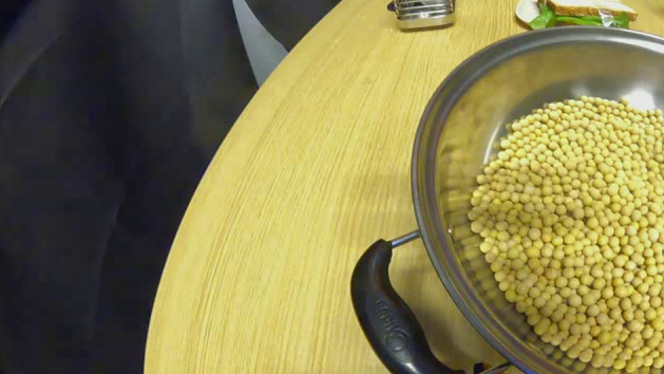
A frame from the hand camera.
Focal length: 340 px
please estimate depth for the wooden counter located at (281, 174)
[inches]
~11 in.
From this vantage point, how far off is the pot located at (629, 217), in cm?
~14 cm.
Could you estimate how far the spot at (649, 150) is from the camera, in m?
~0.15 m.
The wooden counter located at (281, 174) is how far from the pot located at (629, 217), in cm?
~26 cm.
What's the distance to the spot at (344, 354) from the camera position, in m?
~0.18 m.
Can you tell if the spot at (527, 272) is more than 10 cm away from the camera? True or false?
True.
